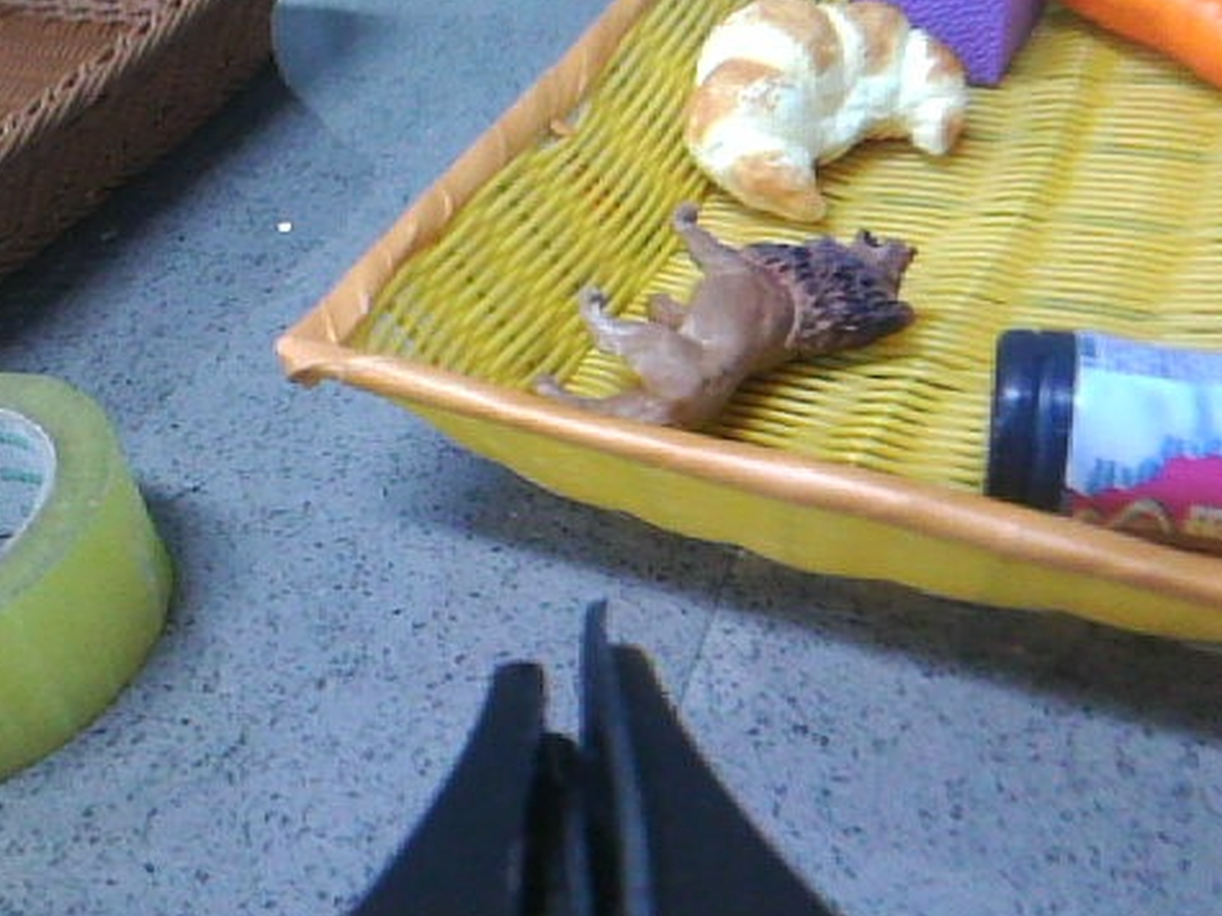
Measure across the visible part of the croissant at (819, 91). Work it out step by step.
Real size ≈ 9.4 cm
Edges: (696, 156), (927, 36)
Size in the image = √((927 − 696)² + (156 − 36)²) = 260 px
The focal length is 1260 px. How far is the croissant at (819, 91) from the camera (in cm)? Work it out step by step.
Depth = focal length × real size / size in the image = 1260 × 9.4 / 260 = 45.6 cm
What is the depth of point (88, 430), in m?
0.335
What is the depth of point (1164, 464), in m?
0.285
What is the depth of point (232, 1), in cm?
53.5
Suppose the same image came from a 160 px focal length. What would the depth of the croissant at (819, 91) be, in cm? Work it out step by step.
Depth = focal length × real size / size in the image = 160 × 9.4 / 260 = 5.8 cm
